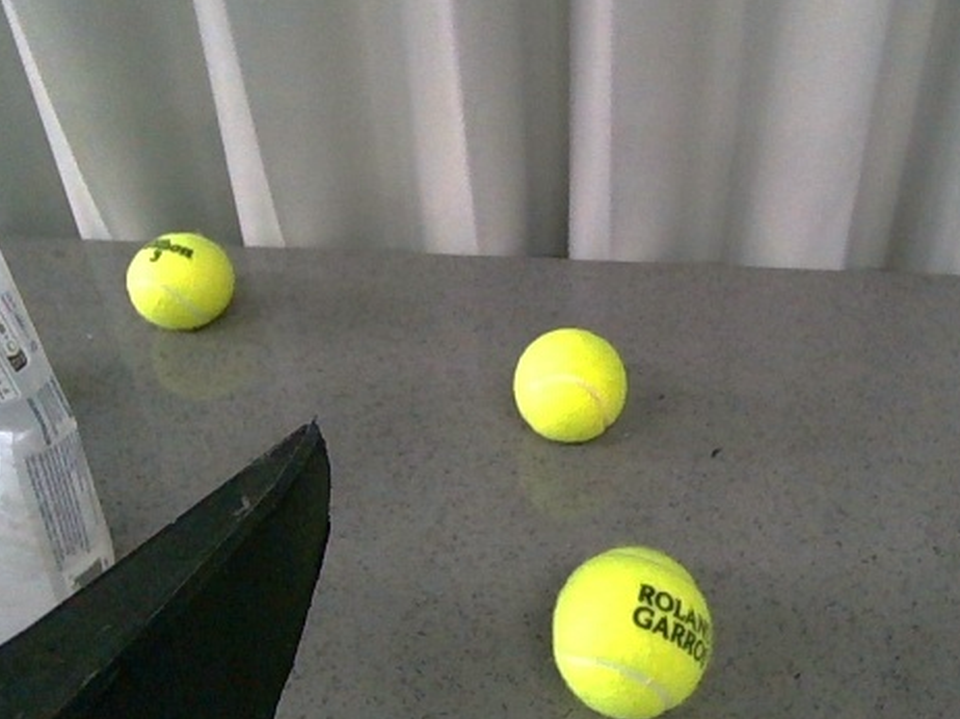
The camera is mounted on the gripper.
**Find: distance between gripper tips and the can. No need to be exact.**
33 cm

**Still short of the yellow ball at (630,626) after the jaws advance 30 cm straight ahead?**
No

